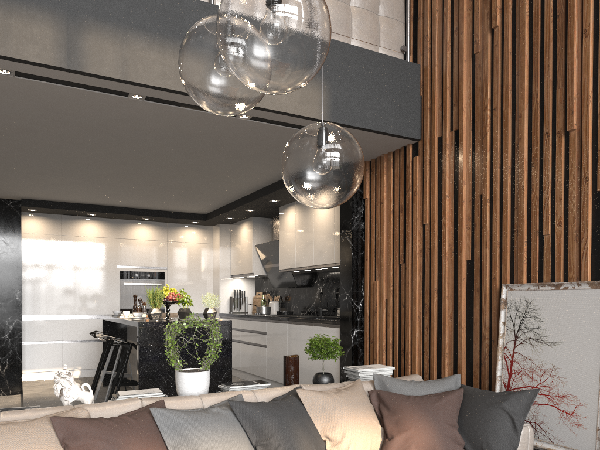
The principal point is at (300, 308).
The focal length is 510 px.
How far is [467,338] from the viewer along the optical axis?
12.3ft

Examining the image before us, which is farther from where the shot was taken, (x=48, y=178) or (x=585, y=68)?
(x=48, y=178)

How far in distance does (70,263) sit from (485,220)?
5833 millimetres

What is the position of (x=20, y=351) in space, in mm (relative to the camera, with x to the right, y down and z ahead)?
(-3628, 563, 6665)

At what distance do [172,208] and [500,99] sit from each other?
16.1ft

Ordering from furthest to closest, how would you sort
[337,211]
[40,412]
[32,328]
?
[32,328] → [337,211] → [40,412]

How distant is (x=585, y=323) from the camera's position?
9.54ft

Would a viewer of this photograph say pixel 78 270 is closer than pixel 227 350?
No

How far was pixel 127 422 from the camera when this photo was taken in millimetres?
2426

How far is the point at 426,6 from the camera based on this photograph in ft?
13.3

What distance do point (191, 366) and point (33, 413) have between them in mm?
2422

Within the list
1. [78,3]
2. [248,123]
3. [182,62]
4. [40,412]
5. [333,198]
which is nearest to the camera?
[182,62]

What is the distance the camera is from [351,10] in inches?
154

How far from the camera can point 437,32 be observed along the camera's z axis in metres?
3.98

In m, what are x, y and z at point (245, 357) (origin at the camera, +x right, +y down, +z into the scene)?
(-0.76, 0.68, 7.11)

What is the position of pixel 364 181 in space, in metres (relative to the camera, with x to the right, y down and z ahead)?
(0.60, -1.19, 4.78)

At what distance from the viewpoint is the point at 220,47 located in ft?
3.42

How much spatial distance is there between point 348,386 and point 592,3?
8.62 feet

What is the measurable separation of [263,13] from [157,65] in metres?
2.50

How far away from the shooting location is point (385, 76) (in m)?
3.96

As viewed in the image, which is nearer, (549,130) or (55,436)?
(55,436)

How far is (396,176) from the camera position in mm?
4409

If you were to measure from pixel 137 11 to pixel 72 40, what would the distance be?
17.3 inches
